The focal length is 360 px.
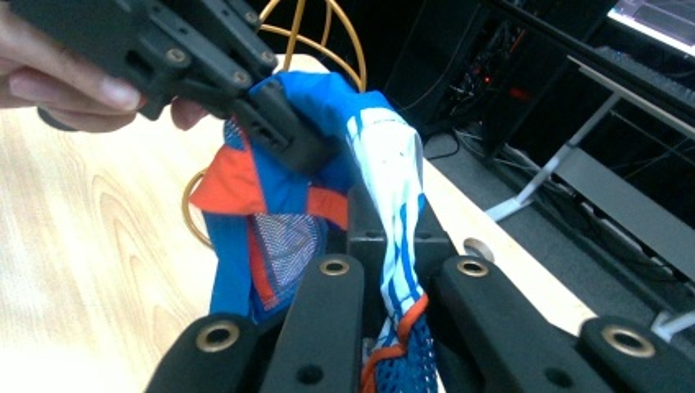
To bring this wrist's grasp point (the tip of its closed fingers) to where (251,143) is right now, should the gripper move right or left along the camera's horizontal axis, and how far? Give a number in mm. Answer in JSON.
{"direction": "left", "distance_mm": 49}

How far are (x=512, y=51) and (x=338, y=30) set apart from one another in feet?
3.142

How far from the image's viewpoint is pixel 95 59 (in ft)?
0.367

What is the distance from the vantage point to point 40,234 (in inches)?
12.75

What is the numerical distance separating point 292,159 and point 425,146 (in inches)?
72.15

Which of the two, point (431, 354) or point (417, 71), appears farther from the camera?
point (417, 71)

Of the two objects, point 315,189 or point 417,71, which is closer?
point 315,189

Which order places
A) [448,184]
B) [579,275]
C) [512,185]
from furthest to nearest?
[512,185] > [579,275] > [448,184]

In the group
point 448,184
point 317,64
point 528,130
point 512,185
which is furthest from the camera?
point 512,185

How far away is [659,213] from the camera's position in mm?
1395

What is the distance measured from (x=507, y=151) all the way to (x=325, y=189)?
201.3 centimetres

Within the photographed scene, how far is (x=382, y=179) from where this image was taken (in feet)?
0.287

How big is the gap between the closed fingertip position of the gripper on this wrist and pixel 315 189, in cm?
5.3

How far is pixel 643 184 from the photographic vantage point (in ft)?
5.081

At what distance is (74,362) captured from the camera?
26.7cm

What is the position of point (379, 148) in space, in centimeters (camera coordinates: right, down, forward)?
(0.8, -1.2, 9.0)

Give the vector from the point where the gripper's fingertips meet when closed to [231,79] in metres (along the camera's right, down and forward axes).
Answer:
(-0.050, -0.048, 0.014)

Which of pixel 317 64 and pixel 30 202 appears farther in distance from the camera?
pixel 317 64

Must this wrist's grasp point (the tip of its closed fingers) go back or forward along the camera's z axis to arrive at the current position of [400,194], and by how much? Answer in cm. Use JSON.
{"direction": "back", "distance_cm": 2.7}

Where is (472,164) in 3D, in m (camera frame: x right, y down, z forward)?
(0.690, -0.173, 1.950)

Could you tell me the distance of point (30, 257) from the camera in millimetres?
307

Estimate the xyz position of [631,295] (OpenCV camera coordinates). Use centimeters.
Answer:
(126.3, 44.2, 156.6)

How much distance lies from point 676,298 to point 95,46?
2.257 m

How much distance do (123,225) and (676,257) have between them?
1861 mm

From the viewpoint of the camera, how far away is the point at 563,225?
69.13 inches

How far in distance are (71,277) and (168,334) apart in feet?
0.326

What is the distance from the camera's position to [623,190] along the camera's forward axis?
1455 millimetres
